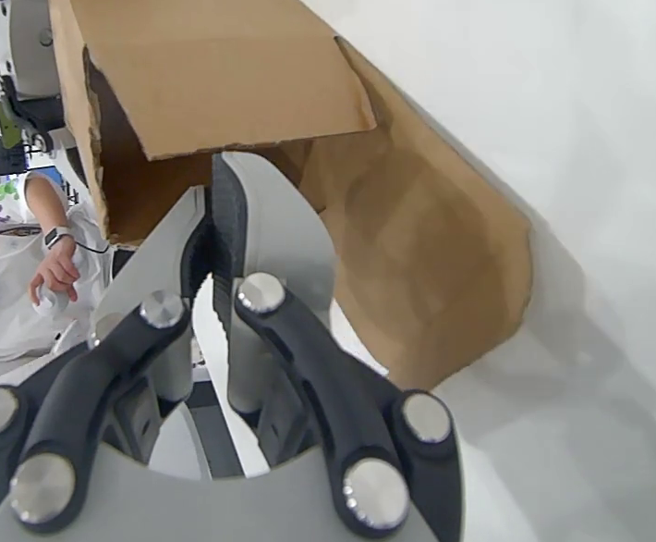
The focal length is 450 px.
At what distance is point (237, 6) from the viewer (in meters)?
0.126

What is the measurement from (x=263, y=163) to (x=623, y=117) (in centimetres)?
7.1

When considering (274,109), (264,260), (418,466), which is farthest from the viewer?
(274,109)

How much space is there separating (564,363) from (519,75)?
0.195 feet

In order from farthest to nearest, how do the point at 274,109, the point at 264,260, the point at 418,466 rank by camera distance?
the point at 274,109, the point at 264,260, the point at 418,466

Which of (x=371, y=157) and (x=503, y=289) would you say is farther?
(x=371, y=157)

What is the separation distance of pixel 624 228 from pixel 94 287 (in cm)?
96.6

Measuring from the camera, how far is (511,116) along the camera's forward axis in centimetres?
9.4

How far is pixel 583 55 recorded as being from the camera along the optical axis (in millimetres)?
78

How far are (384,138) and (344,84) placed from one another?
0.020 metres

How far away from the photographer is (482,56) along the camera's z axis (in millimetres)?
93

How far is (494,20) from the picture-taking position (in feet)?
0.290

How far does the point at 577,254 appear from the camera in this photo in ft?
0.306

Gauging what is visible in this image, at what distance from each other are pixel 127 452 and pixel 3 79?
0.606 ft

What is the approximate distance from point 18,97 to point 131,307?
154mm

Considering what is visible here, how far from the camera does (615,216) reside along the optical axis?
85 mm

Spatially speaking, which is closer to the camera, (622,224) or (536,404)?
(622,224)

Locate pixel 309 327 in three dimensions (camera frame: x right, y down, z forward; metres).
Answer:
(-0.004, 0.009, 0.081)

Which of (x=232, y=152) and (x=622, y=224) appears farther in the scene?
(x=232, y=152)

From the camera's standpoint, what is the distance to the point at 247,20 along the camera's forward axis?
12.4 cm

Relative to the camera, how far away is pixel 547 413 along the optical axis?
112mm

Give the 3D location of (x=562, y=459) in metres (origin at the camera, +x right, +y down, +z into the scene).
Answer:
(0.050, 0.040, 0.112)

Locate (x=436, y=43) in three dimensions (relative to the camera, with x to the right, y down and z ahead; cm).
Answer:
(2.6, -5.4, 10.1)
